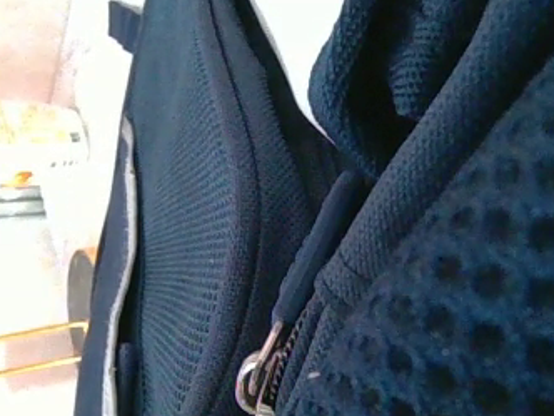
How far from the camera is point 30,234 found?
82.1 cm

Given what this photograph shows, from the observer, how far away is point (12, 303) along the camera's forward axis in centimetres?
77.1

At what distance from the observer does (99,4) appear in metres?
0.521

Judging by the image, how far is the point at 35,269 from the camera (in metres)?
0.802

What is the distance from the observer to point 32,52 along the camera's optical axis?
629 millimetres

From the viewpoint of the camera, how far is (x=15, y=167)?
1.817 ft

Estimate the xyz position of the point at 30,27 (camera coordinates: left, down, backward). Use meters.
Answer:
(0.214, -0.156, -0.601)

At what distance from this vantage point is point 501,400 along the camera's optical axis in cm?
5.1

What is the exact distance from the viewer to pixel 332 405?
62 millimetres

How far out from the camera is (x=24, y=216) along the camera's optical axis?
826 millimetres
